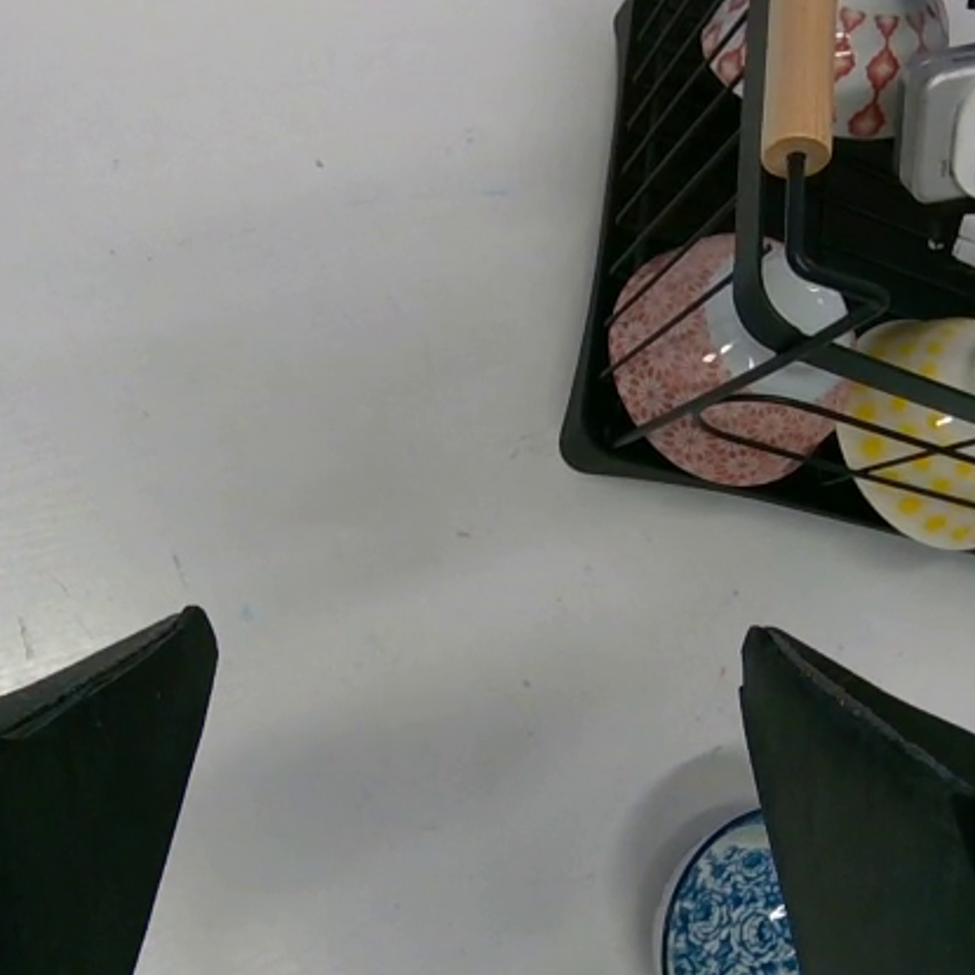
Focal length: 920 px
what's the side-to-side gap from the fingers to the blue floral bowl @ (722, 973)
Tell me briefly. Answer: Roughly 102 mm right for the blue floral bowl @ (722, 973).
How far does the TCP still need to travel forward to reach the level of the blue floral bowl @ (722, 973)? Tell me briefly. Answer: About 31 mm along the axis.
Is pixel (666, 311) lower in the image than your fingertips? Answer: No.
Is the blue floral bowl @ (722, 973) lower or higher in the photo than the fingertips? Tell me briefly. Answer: The blue floral bowl @ (722, 973) is lower in the photo.
